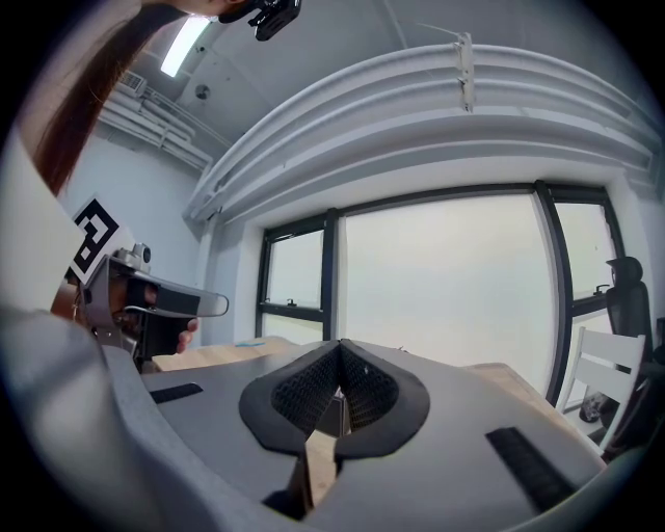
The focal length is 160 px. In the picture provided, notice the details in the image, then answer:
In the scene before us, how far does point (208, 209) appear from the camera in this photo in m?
1.539

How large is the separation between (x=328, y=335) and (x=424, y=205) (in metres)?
1.186

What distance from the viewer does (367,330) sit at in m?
1.078

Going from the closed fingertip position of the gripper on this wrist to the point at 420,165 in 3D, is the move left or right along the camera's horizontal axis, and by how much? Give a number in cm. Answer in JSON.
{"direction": "right", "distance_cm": 46.5}

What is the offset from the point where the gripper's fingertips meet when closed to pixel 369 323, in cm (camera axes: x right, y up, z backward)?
(21.8, -37.2, -97.4)

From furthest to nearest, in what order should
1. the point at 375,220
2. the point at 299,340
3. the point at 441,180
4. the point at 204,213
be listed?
1. the point at 204,213
2. the point at 299,340
3. the point at 375,220
4. the point at 441,180

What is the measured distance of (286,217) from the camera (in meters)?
1.475

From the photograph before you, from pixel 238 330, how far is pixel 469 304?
1.962 metres

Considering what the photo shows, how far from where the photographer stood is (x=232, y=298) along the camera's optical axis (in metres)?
1.411

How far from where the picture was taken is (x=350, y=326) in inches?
45.10

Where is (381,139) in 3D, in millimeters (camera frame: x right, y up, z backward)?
(270, 812, -842)

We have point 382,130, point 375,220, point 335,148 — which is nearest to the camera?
point 382,130

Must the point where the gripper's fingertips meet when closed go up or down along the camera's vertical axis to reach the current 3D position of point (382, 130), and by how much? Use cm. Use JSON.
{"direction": "up", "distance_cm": 87.7}

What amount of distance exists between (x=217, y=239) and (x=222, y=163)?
126.1 cm

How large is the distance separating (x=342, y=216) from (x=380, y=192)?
0.390 metres

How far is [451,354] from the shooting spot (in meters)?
0.781

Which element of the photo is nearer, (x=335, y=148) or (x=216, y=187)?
(x=335, y=148)

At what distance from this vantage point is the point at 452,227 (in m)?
0.910

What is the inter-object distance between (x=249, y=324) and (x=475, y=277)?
79.20 inches

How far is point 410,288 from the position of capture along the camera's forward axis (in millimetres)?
985

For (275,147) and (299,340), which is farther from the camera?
(299,340)

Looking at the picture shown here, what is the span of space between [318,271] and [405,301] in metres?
0.743

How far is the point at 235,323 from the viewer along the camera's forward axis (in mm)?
1351

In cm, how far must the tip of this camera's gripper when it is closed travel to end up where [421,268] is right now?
102.7

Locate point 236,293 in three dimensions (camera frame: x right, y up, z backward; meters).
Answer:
(-1.044, -0.290, -1.400)

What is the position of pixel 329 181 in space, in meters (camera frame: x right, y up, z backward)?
(-0.073, 0.601, -1.050)

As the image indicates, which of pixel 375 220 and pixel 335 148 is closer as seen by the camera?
pixel 335 148
